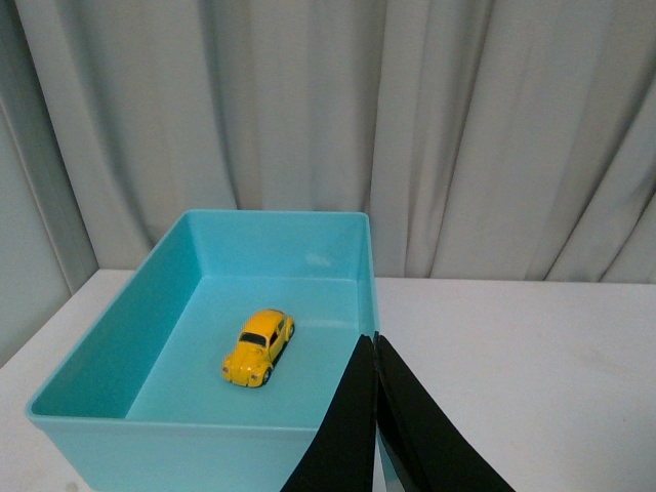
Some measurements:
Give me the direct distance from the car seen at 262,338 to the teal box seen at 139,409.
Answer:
Around 13.2 centimeters
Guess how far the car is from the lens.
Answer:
Around 41.4 centimeters
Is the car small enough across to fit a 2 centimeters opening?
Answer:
Nope
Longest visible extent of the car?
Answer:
Around 8.9 centimeters
